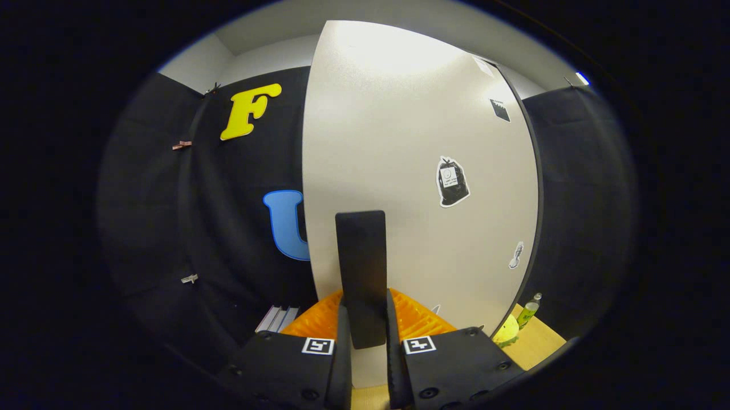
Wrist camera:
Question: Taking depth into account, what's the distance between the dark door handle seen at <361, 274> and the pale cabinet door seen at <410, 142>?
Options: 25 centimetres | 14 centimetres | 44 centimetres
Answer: 14 centimetres

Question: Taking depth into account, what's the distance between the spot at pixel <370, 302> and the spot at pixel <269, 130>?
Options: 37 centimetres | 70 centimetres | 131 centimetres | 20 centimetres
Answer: 70 centimetres

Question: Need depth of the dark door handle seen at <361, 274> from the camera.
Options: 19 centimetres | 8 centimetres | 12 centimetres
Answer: 12 centimetres

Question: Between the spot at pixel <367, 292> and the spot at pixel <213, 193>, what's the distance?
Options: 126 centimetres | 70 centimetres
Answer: 70 centimetres

